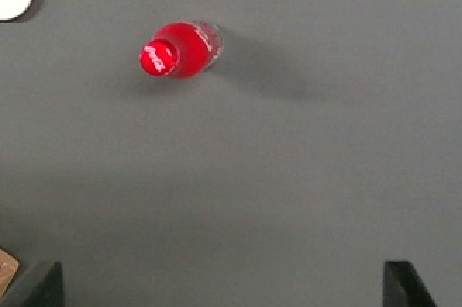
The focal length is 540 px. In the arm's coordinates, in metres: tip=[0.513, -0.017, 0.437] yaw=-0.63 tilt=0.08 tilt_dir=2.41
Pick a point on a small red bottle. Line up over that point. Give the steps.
Small red bottle: pixel (183, 48)
Going straight down, the gripper lands at: (277, 83)
Offset right in the image ≈ -0.072 m
Offset up in the image ≈ 0.048 m
Image right, in the arm's axes = (cos(yaw), sin(yaw)) = (cos(-0.63), sin(-0.63)) = (0.808, -0.589)
Image up, in the arm's axes = (-sin(yaw), cos(yaw)) = (0.589, 0.808)
Move = offset right × image right + offset up × image up = -0.072 × (0.808, -0.589) + 0.048 × (0.589, 0.808) = (-0.030, 0.081) m
Goal = tip + move = (0.513, -0.017) + (-0.030, 0.081) = (0.483, 0.064) m
Length of the move = √((-0.030)² + 0.081²) = 0.086 m
Lined up already (within 0.02 m)? 0.086 ≥ 0.02, so no
